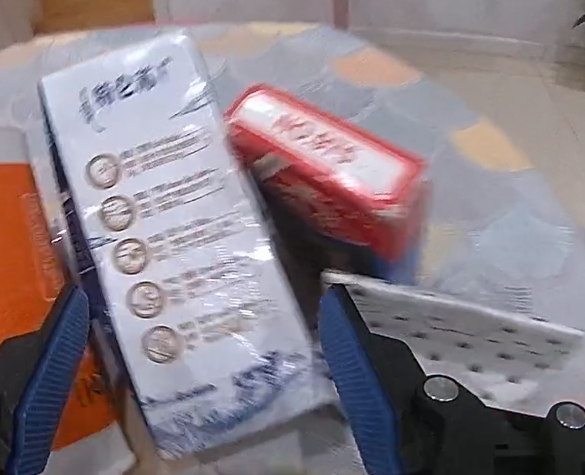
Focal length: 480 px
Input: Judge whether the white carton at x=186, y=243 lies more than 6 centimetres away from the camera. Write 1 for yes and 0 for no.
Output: 1
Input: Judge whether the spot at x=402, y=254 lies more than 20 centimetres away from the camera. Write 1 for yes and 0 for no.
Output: 0
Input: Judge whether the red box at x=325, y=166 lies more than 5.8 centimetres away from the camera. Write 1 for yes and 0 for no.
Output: 1
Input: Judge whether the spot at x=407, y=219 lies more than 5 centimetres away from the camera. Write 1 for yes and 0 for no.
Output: 1
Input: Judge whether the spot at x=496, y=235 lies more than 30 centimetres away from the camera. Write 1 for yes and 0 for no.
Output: 0
